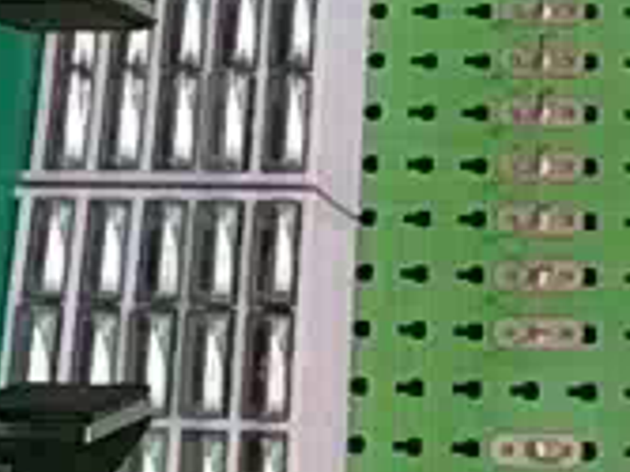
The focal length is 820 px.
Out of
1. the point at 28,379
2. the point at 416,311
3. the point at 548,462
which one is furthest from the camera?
the point at 416,311

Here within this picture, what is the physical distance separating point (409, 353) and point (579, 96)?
0.280 metres

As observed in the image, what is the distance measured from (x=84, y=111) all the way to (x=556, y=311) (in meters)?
0.412

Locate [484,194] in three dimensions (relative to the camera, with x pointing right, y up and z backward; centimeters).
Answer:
(15.4, 3.7, -72.7)

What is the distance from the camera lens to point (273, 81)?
0.624 metres

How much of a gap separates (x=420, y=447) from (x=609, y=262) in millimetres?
232

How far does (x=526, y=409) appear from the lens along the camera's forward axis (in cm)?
69.0

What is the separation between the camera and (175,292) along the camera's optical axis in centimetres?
61.3

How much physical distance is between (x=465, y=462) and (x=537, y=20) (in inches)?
16.02

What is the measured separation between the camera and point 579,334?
0.683 m

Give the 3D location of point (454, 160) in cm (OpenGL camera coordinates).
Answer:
(12.8, 6.9, -73.9)

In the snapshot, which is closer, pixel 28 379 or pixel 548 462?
pixel 28 379

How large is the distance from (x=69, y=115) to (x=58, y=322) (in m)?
0.155

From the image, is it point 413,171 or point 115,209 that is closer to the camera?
point 115,209

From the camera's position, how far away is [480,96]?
741mm

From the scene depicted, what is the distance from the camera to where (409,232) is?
73.9cm

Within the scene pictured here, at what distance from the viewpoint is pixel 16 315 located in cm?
64.2

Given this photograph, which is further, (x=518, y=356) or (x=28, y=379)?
(x=518, y=356)

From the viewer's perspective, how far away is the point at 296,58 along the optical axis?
617 mm

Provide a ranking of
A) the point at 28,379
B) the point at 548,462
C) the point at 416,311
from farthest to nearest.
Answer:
the point at 416,311, the point at 548,462, the point at 28,379

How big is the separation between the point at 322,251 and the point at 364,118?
17.9cm

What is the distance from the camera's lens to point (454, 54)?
0.753 metres

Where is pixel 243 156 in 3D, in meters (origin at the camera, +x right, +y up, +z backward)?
(-0.049, 0.058, -0.618)
